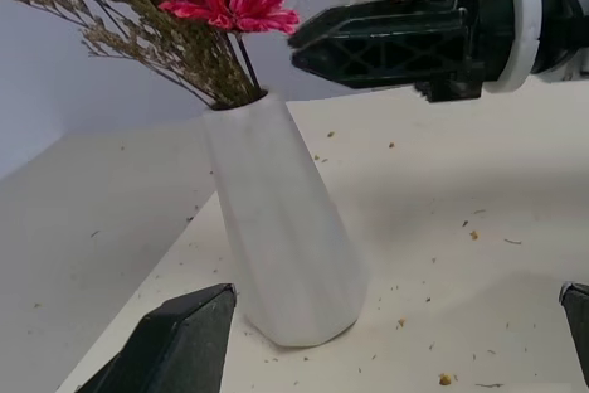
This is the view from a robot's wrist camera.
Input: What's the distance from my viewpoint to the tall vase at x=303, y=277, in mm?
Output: about 271 mm
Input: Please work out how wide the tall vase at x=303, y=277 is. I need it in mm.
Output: about 60 mm
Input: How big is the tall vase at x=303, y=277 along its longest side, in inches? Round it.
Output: about 5 in
